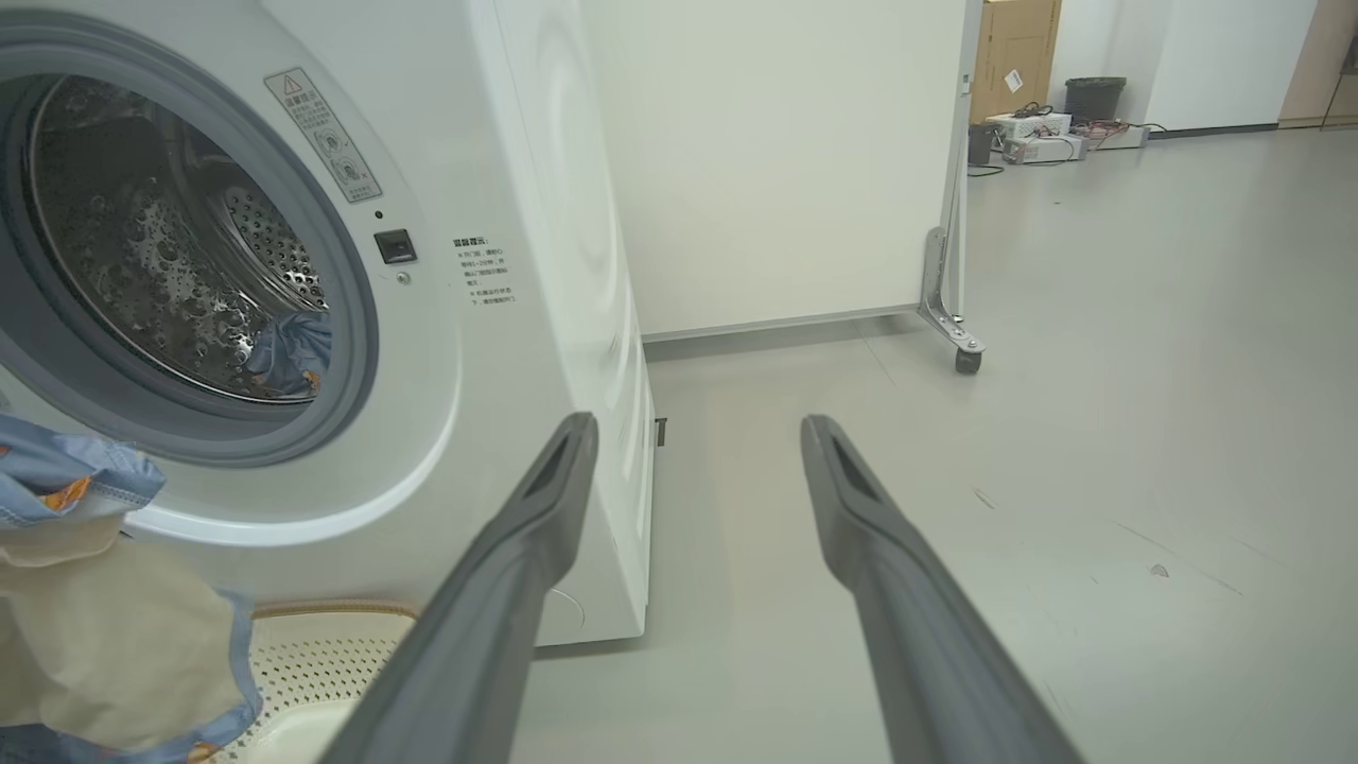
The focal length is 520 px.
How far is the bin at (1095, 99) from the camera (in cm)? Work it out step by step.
Physical size ≈ 26.7 cm
Endpoints: (1065, 99), (1118, 99)
Apparent size = 1118 − 1065 = 53 px
Distance = focal length × physical size ÷ apparent size = 520 × 26.7 ÷ 53 = 262.0 cm
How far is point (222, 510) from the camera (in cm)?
46.1
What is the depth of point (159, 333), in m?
0.478
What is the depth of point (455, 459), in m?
0.417
